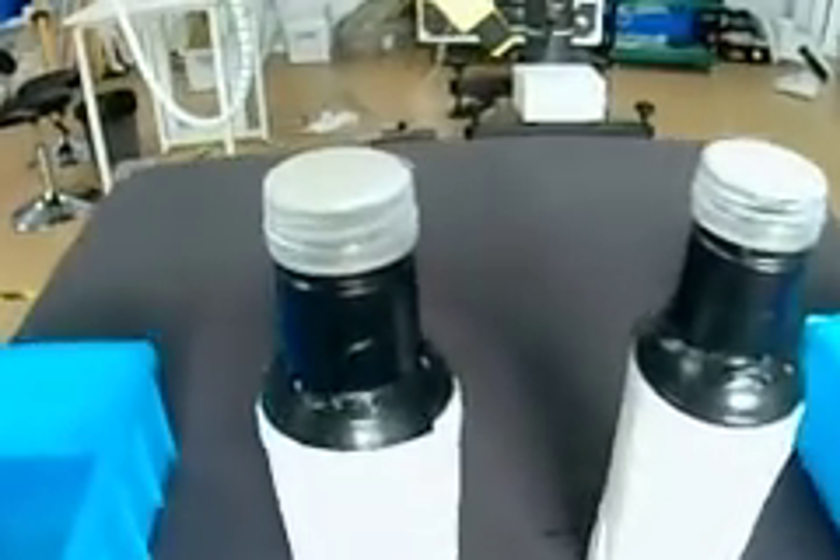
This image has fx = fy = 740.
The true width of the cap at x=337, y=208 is 3.7 centimeters.
